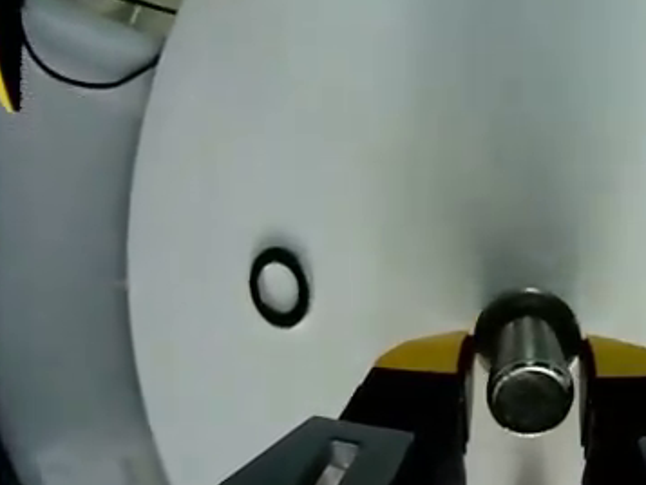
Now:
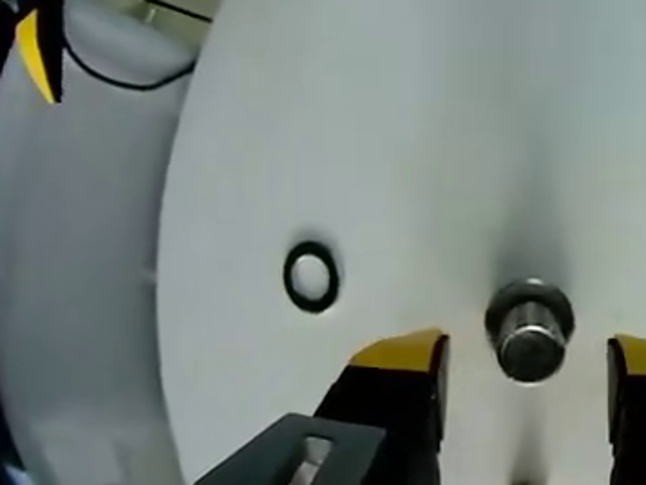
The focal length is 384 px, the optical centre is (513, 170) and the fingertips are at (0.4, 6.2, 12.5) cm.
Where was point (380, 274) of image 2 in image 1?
[354, 283]
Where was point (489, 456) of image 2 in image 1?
[490, 481]
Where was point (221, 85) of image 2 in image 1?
[187, 80]
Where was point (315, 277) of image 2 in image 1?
[284, 286]
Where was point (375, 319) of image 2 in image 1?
[351, 332]
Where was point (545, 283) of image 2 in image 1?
[542, 291]
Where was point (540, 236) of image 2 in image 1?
[531, 238]
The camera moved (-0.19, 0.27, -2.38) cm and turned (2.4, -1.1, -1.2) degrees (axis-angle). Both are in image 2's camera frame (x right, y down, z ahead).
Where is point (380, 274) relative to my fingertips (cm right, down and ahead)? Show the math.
Same point in image 1: (354, 283)
Lens distortion: too large to triangulate
Depth by eye ≈ 16.4 cm
Right of the camera ≈ -6.1 cm
Down from the camera ≈ 4.7 cm
Offset = (right, down, depth) - fingertips = (-6.1, 4.7, 16.4) - (0.4, 6.2, 12.5) = (-6.5, -1.5, 3.9) cm
Between the fingers? no
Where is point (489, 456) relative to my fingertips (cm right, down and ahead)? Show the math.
Same point in image 1: (490, 481)
Lens distortion: too large to triangulate
Depth by eye ≈ 14.1 cm
Right of the camera ≈ -1.1 cm
Down from the camera ≈ 13.2 cm
Offset = (right, down, depth) - fingertips = (-1.1, 13.2, 14.1) - (0.4, 6.2, 12.5) = (-1.5, 7.0, 1.6) cm
Between the fingers? no
